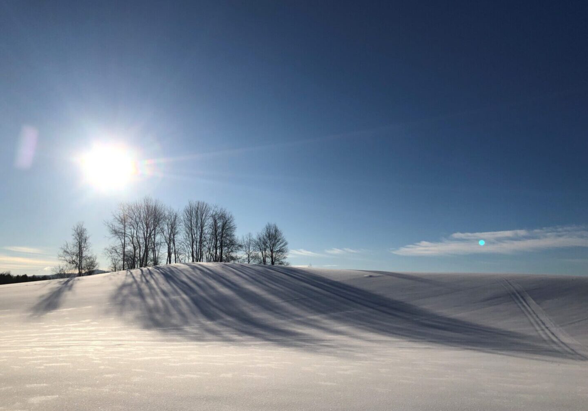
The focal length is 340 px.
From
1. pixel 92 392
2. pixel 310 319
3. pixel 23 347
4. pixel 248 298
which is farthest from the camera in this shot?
pixel 248 298

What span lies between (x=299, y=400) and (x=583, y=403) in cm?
388

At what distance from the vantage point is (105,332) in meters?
16.5

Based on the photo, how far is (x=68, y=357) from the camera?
24.9 feet

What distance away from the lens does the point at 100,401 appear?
4098mm

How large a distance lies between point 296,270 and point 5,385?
30276 mm

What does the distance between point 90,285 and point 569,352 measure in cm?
3306

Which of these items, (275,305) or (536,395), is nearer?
(536,395)

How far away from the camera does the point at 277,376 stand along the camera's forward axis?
5.83m

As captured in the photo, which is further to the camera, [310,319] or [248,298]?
[248,298]

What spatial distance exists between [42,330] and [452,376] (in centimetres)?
1915

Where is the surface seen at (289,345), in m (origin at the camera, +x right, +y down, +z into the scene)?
(-0.16, 5.35, 12.85)

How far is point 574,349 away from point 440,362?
8195 mm

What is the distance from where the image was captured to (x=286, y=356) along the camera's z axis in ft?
30.5

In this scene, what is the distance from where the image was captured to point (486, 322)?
57.6 ft

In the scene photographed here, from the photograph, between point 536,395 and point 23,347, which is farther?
point 23,347

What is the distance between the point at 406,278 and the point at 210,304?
1611 cm

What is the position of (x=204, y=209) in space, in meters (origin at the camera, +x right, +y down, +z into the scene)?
(-16.76, 0.84, 63.06)

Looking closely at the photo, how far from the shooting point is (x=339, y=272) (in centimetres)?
3247

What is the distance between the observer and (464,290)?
23.6m

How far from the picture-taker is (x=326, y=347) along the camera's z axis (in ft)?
39.5

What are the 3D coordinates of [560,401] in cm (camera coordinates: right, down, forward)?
(365, 268, 460)

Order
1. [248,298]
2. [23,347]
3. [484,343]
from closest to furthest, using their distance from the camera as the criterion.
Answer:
1. [23,347]
2. [484,343]
3. [248,298]
